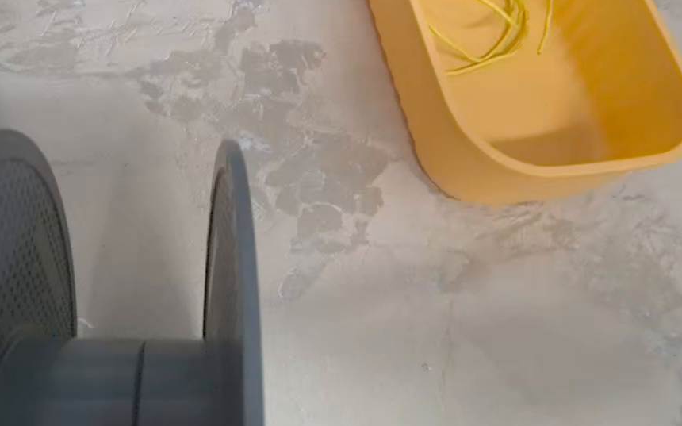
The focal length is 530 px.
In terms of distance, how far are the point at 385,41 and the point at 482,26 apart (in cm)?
8.9

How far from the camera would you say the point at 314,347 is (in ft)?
0.96

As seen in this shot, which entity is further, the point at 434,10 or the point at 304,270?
the point at 434,10

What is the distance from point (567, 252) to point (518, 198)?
5.2 cm

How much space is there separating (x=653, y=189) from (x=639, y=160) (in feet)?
0.34

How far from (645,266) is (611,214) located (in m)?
0.04

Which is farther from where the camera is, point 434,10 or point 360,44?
point 434,10

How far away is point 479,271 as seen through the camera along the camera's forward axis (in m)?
0.34

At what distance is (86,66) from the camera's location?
1.044 ft

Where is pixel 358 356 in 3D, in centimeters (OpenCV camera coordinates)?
(0.7, 7.5, 29.9)

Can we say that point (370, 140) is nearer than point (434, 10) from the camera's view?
Yes

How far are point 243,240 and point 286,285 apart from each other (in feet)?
0.67

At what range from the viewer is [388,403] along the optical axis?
29.4 centimetres

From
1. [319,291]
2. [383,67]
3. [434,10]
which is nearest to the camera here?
[319,291]

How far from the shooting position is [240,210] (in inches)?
4.28

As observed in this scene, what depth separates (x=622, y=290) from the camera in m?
0.37

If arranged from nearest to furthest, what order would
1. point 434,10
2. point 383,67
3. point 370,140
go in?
point 370,140
point 383,67
point 434,10

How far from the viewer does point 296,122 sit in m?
0.35

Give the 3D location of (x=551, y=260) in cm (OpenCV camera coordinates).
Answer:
(12.9, 2.9, 36.1)

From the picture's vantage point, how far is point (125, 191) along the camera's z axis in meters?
0.29

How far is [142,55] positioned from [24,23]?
0.08 metres

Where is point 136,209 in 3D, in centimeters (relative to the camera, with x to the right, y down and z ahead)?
(-11.9, -0.2, 29.3)

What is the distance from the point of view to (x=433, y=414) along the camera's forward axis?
0.30 metres
